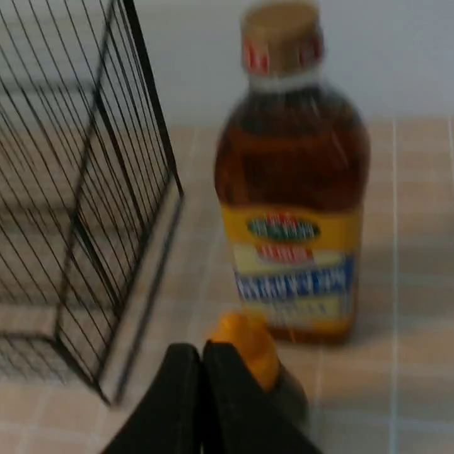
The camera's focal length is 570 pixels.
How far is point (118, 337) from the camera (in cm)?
45.3
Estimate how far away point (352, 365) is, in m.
0.399
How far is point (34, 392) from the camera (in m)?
0.433
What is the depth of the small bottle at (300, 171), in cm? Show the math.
True size ~ 7.5 cm
Opposite edges: (215, 164), (367, 177)
Size in pixels = sqrt((367 - 215)**2 + (177 - 164)**2) = 153 px
Distance = focal length * true size / size in pixels = 570 * 7.5 / 153 = 27.9 cm
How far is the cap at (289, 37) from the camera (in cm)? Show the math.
True size ~ 3.3 cm
Opposite edges: (242, 39), (322, 36)
Size in pixels = sqrt((322 - 242)**2 + (39 - 36)**2) = 80 px
Distance = focal length * true size / size in pixels = 570 * 3.3 / 80 = 23.5 cm
